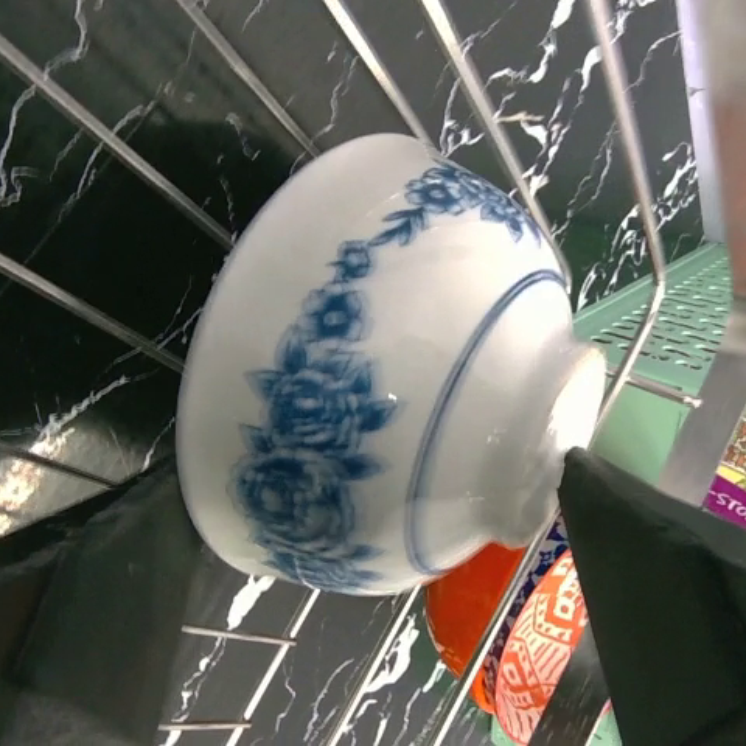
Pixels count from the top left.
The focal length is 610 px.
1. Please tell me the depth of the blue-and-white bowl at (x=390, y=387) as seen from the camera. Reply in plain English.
The blue-and-white bowl at (x=390, y=387) lies at roughly 105 millimeters from the camera.
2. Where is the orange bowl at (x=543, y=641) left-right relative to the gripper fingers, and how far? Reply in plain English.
The lateral shift required before the jaws line up with the orange bowl at (x=543, y=641) is 59 millimeters right.
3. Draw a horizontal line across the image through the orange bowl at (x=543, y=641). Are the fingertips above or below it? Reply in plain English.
In the image, the fingertips are above the orange bowl at (x=543, y=641).
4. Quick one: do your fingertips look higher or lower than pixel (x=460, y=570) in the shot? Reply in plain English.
The fingertips are higher in the shot.
